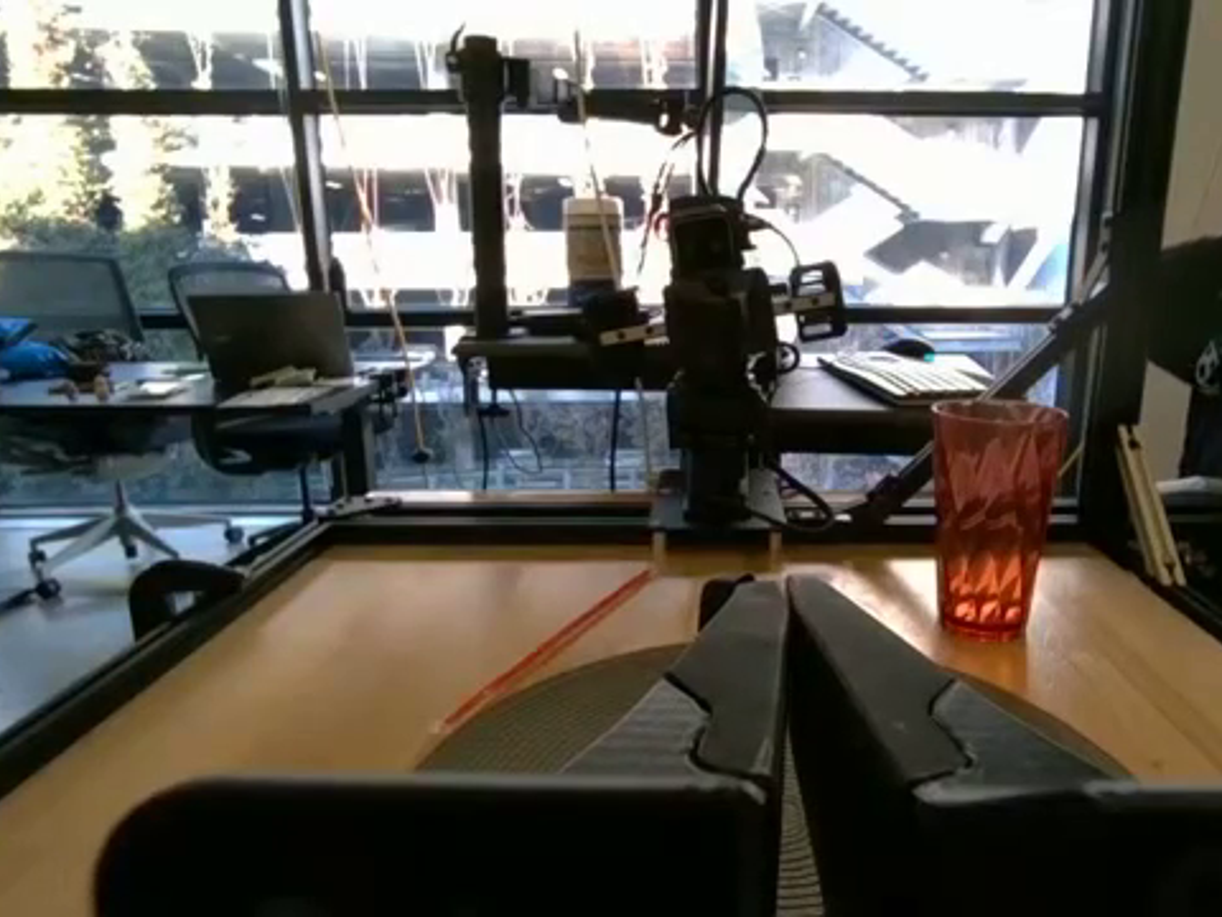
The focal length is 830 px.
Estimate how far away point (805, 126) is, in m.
3.106
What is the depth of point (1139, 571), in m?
0.720
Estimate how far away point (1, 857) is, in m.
0.379
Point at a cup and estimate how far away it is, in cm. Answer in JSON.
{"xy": [996, 436], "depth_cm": 55.9}
